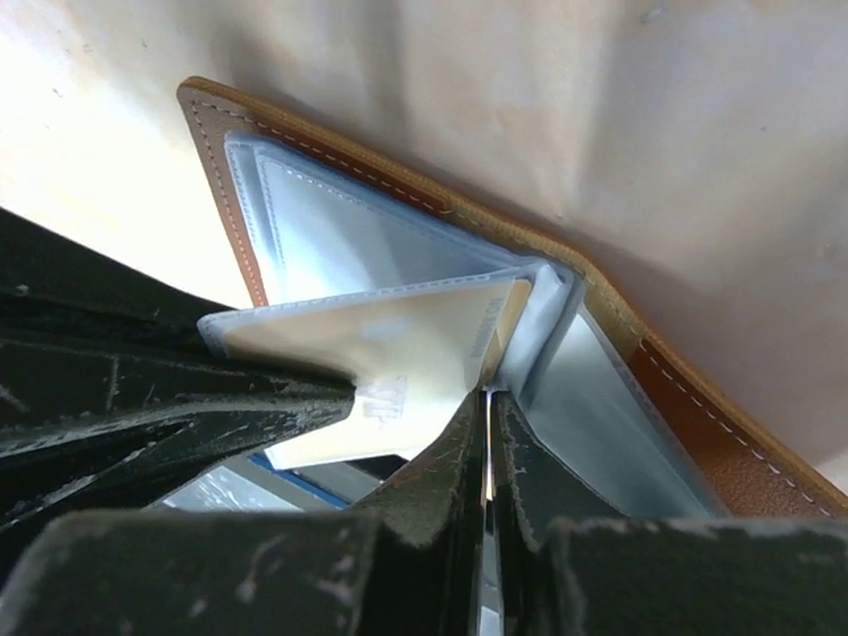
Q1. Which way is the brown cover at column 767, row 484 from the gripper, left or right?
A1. Should be right.

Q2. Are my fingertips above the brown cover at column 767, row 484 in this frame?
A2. Yes.

